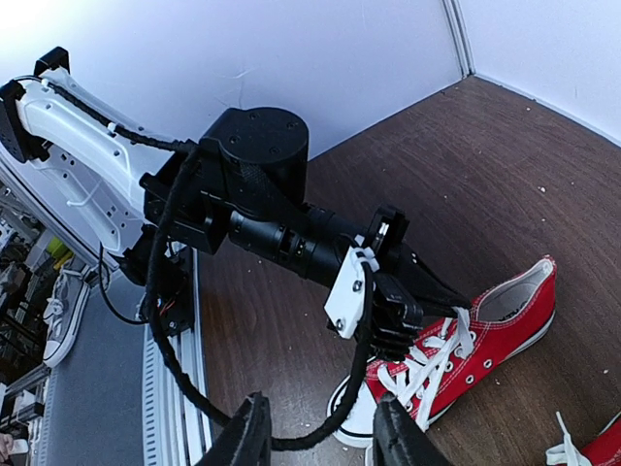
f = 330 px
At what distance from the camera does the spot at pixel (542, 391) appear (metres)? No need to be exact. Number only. 0.23
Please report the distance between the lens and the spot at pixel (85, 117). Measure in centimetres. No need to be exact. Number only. 24
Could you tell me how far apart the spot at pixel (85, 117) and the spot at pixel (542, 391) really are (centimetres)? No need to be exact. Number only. 49
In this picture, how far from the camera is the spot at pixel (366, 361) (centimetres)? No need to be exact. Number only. 15
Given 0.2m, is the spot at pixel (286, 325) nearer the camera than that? No.
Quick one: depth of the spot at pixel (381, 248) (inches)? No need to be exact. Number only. 9
